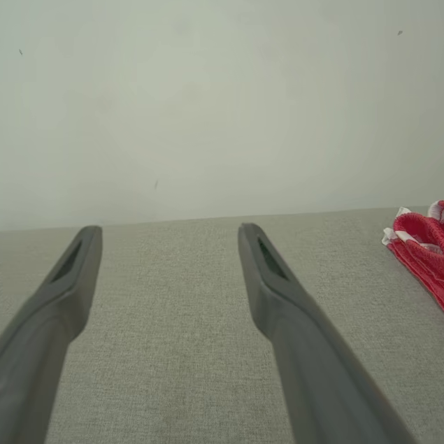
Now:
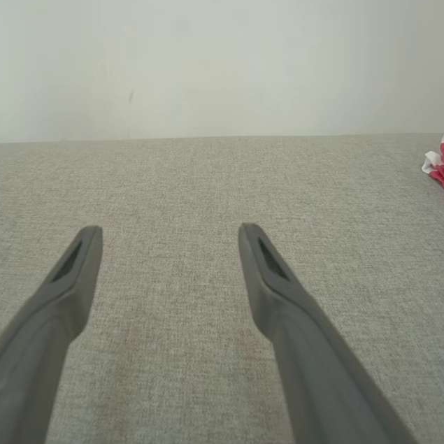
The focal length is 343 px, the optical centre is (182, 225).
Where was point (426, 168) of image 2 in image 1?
[385, 241]
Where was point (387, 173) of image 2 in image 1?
[354, 246]
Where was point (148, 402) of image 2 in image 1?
[181, 406]
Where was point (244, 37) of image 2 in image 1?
[245, 137]
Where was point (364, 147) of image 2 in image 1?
[341, 224]
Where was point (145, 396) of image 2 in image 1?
[179, 403]
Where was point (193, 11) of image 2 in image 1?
[204, 121]
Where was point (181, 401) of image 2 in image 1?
[202, 406]
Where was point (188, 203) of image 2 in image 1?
[204, 275]
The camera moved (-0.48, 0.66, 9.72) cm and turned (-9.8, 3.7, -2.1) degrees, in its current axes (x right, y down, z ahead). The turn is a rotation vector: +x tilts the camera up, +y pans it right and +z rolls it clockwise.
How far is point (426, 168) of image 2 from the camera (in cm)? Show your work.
Same point in image 1: (385, 241)
Lens distortion: too large to triangulate
Depth ~ 26.6 cm
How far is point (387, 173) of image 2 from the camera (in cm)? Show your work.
Same point in image 1: (354, 246)
Lens distortion: small
Without the rotation = (354, 246) rotated by (9.8, -3.7, 2.1) degrees = (328, 193)
Parallax in x = 328 - 387 = -59 px
Pixels from centre = 328 - 182 = 146 px
Depth = (focal length * move right - pixels from centre * move ahead) / parallax = (343 * (-0.48) - 146 * 9.72) / (-59) = (-164.64 - 1419.12) / (-59) = -1583.76 / (-59) = 26.8 cm
